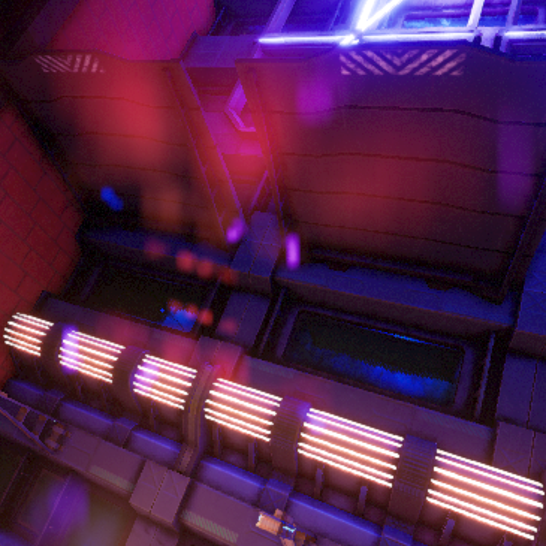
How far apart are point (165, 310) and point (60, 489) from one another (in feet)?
13.9

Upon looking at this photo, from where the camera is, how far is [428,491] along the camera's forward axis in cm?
687

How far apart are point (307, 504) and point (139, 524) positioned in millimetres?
2960

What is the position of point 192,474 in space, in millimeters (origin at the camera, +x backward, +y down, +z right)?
(-8027, 3508, -1425)

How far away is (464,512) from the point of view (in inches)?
267

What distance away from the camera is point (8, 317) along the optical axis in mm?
9531

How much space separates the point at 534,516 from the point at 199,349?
5.48 m

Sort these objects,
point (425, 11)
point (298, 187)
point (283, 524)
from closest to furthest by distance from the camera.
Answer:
point (283, 524)
point (298, 187)
point (425, 11)

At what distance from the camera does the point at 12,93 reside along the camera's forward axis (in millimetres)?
8501

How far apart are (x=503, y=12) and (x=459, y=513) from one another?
1186cm

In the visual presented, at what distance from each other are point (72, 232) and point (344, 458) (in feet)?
25.8

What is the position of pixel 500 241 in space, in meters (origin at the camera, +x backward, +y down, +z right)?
(-7.98, -0.45, 3.37)

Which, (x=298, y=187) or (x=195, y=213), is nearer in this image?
(x=298, y=187)

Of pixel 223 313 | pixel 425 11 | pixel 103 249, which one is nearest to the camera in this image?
pixel 223 313

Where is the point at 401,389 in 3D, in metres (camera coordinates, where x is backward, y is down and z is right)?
(-8.81, 2.07, 2.18)

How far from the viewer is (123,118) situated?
8.19 meters

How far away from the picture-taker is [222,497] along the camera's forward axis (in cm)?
763

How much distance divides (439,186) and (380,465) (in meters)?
4.09

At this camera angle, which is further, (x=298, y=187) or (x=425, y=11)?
(x=425, y=11)

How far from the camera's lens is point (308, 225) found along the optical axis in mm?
9163

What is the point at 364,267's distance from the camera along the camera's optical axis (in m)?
9.35

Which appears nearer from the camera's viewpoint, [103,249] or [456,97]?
[456,97]

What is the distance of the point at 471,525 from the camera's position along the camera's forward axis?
695cm
